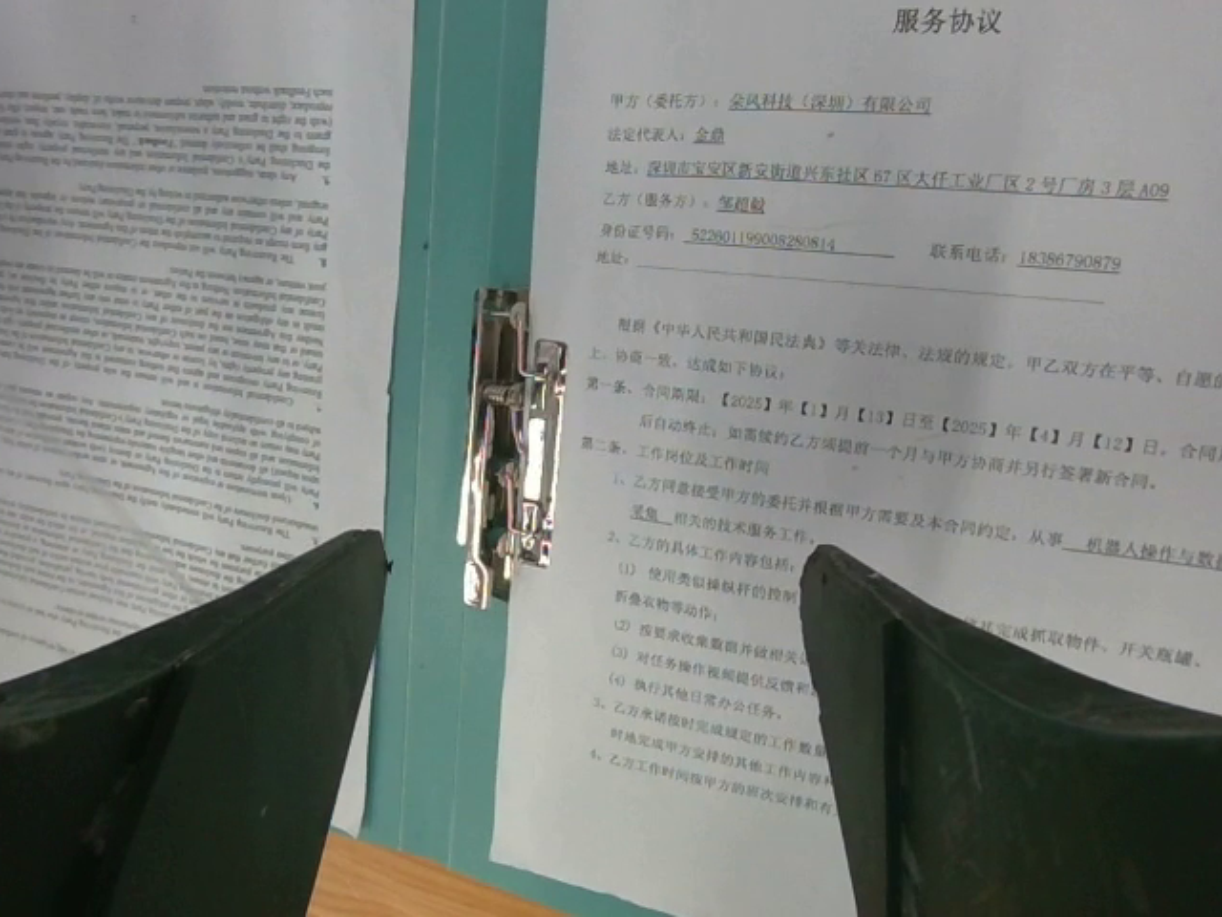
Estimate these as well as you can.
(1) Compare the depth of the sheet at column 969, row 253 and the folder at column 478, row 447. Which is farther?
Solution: The folder sits farther back.
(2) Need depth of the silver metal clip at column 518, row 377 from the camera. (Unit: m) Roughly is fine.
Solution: The depth is 0.25 metres.
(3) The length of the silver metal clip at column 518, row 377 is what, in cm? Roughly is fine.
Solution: 10 centimetres.
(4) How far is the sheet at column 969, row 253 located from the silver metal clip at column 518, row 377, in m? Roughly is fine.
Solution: Around 0.13 metres, point to point.
